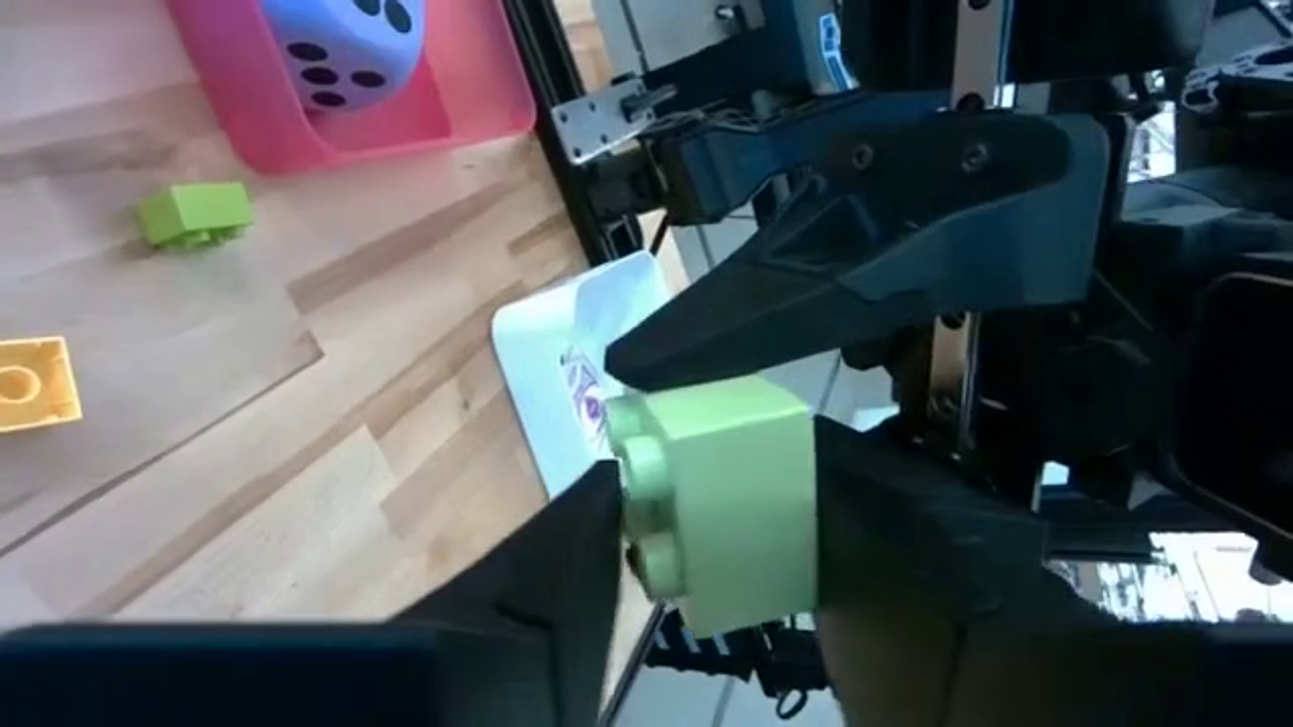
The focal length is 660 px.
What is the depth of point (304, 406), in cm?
34.5
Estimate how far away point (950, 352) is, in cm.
14.0
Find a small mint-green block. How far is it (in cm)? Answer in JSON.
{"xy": [194, 215], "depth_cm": 28.1}
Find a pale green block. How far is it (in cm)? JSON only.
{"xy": [712, 441], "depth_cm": 8.2}
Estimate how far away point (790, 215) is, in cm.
12.9
